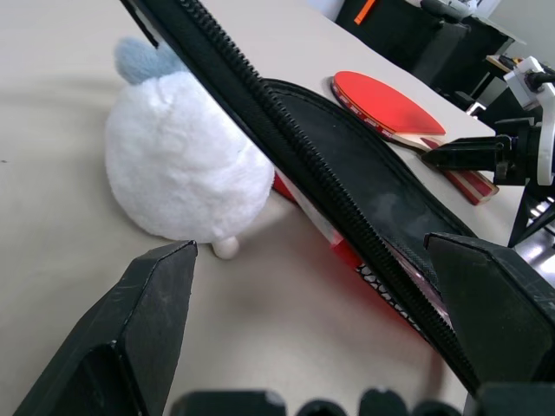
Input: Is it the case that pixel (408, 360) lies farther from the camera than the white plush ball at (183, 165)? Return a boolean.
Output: True
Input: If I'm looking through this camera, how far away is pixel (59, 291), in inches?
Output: 4.5 in
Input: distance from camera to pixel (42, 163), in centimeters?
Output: 14.9 cm
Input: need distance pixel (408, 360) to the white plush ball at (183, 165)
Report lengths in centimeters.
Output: 12.7 cm
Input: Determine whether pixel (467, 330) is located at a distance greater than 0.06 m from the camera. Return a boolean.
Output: True
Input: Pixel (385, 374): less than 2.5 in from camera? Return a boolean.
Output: False
